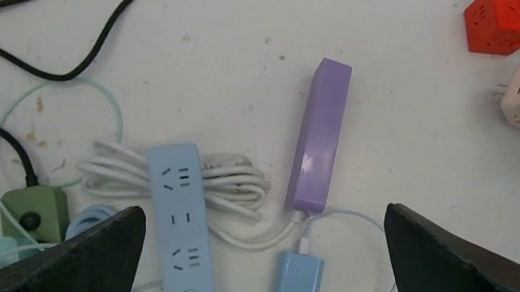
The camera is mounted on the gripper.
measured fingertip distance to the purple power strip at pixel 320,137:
25 cm.
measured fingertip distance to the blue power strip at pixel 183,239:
23 cm.
